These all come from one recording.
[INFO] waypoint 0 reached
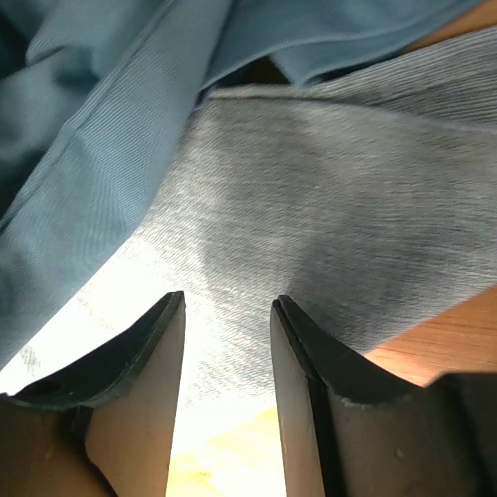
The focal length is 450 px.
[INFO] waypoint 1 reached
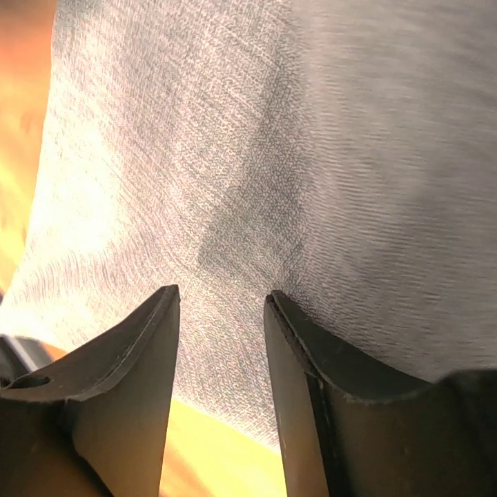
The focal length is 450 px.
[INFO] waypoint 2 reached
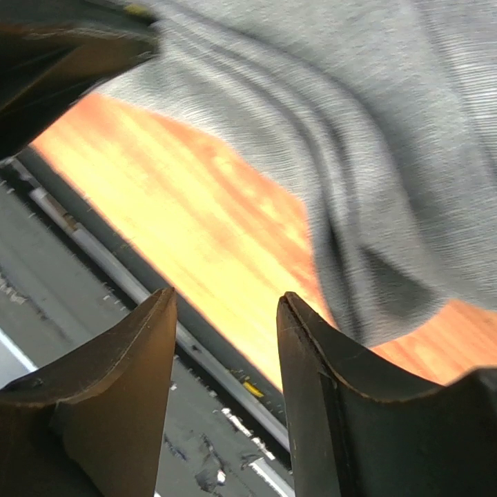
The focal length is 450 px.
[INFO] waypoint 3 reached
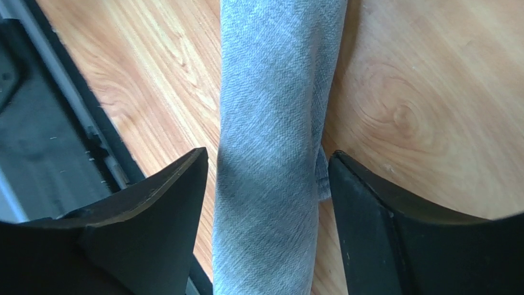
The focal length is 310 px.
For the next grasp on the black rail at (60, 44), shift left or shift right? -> left
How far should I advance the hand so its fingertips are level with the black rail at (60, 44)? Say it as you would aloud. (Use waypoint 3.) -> one hundred twenty-five millimetres
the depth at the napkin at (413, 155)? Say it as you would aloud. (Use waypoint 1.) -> one hundred six millimetres
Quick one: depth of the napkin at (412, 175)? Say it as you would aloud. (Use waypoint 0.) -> one hundred twelve millimetres
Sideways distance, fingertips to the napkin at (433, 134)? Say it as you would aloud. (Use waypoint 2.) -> sixty-nine millimetres right
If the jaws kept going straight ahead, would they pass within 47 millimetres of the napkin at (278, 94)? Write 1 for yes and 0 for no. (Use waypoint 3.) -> 1
